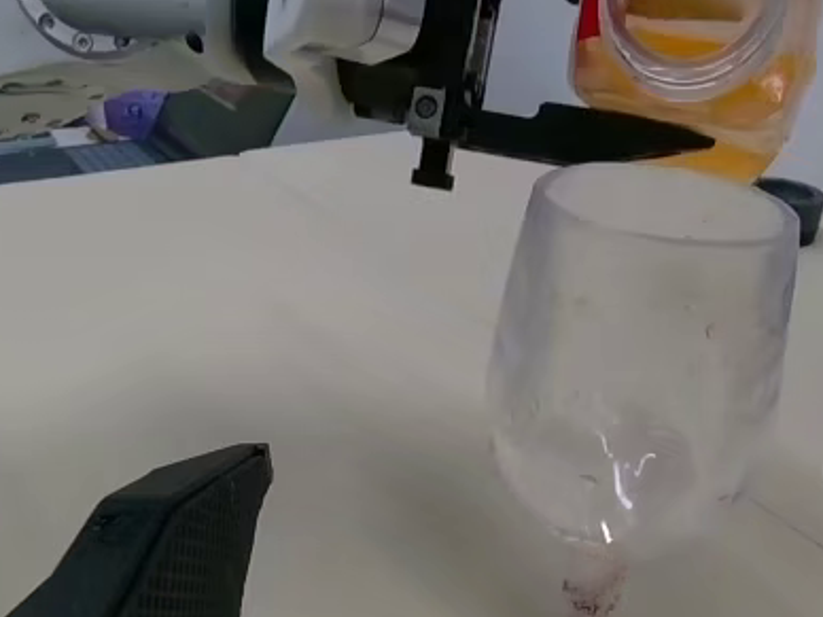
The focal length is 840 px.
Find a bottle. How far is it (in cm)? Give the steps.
Pixel: (701, 7)
Edge pixels: (582, 6), (814, 56)
Span in the image = √((814 − 582)² + (56 − 6)²) = 237 px
Real span ≈ 6.2 cm
Depth = focal length × real span / span in the image = 840 × 6.2 / 237 = 22.0 cm
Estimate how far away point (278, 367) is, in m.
0.447
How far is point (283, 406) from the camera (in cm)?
41.8
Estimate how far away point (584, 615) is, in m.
0.253
